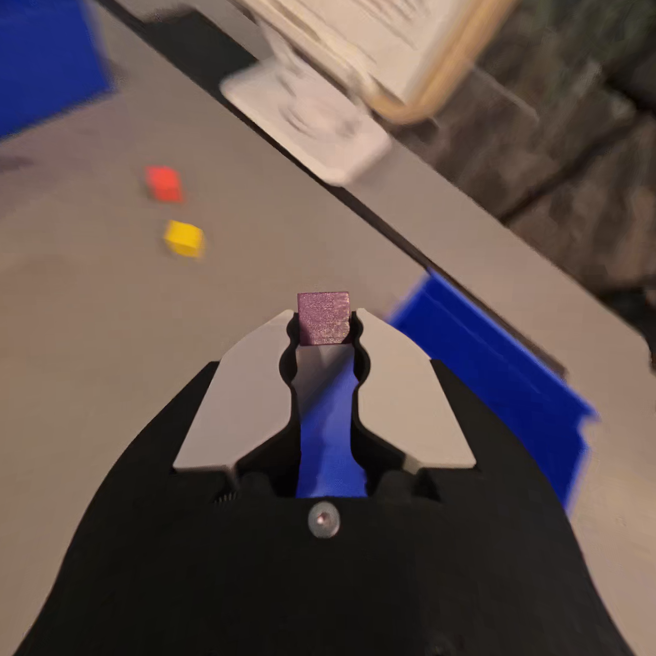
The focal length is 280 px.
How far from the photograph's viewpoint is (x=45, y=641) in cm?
4.1

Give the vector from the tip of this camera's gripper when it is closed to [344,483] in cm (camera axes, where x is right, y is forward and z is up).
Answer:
(1.9, 13.8, -16.7)

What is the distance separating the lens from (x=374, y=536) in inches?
1.89

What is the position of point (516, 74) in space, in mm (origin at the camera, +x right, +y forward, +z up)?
(1433, 2093, 1924)

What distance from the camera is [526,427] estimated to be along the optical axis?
0.987 feet

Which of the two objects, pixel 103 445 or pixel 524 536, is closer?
pixel 524 536

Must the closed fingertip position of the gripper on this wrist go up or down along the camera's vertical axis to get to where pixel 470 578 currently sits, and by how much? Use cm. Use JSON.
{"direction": "down", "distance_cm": 4.6}

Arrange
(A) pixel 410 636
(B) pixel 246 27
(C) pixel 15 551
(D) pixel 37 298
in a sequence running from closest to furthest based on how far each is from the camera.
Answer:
(A) pixel 410 636, (C) pixel 15 551, (D) pixel 37 298, (B) pixel 246 27

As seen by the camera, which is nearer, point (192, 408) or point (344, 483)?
point (192, 408)

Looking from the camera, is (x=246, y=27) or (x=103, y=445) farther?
(x=246, y=27)

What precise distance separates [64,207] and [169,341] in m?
0.193

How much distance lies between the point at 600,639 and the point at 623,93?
820 mm

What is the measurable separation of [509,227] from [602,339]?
1371mm

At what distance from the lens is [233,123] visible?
1.286ft

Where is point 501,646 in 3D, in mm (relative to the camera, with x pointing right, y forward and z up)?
(23, 37, -43)

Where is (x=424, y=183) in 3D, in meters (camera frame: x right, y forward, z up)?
(0.156, 0.447, 0.234)

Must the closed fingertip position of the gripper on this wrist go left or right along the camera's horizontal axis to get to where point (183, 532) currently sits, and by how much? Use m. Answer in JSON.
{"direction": "left", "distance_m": 0.024}

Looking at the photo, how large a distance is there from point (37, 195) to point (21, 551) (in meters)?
0.338

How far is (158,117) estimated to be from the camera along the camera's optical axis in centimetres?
36.6

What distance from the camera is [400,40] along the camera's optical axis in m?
0.248

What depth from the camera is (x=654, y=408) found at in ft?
1.373

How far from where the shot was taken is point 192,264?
0.317 metres

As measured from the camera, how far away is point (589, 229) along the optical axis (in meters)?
1.691

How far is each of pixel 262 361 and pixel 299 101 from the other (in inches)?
18.91

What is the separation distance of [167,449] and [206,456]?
10 mm

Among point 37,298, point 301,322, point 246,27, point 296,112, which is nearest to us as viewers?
point 301,322

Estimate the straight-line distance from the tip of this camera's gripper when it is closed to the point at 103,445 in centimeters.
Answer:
25.2
